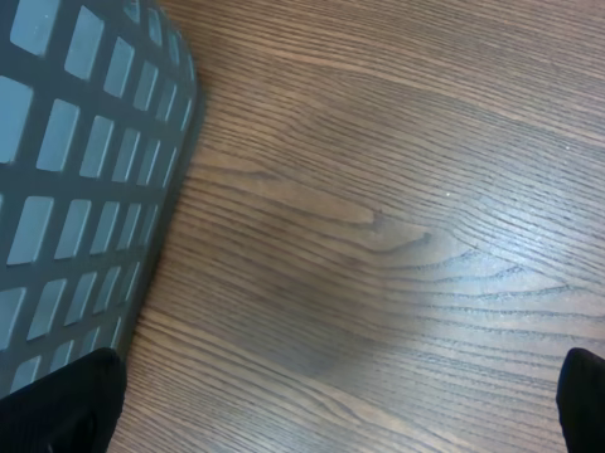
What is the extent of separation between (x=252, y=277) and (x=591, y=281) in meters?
0.225

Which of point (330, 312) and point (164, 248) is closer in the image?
point (330, 312)

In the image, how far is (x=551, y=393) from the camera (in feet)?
0.281

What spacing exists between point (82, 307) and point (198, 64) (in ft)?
0.610

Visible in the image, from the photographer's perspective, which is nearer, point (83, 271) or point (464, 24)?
point (83, 271)

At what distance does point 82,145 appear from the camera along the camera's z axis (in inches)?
6.76

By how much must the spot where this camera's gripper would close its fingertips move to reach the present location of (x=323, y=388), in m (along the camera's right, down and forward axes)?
(0.008, 0.077, 0.186)

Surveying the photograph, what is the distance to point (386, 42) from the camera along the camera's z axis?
0.277 meters

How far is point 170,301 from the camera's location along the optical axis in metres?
0.303

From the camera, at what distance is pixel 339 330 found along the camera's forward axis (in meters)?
0.279

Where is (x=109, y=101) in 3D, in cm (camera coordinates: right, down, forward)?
(-8.2, -5.3, 18.0)

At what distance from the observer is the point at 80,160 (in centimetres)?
17.3

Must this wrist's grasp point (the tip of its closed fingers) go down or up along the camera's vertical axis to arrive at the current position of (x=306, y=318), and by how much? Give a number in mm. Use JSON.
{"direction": "down", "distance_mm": 30}

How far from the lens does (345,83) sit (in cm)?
28.2

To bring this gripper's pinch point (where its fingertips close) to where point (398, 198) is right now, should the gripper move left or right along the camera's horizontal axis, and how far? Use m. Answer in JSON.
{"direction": "right", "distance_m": 0.059}

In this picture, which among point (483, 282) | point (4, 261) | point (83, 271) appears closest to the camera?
point (4, 261)

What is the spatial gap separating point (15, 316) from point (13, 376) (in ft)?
0.097

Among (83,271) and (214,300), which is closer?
(83,271)

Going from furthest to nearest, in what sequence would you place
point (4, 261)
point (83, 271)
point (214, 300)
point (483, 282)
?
point (214, 300) > point (483, 282) > point (83, 271) > point (4, 261)

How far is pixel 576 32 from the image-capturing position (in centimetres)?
25.3

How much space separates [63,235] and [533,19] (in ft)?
0.986

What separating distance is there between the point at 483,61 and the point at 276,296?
0.699ft

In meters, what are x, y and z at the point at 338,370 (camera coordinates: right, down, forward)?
(0.025, 0.099, 0.279)

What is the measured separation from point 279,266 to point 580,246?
0.656ft

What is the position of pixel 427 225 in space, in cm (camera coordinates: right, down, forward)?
(8.4, 0.0, 26.9)

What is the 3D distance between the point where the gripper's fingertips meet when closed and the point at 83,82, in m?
0.143

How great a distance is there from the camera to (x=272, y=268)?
28.9 cm
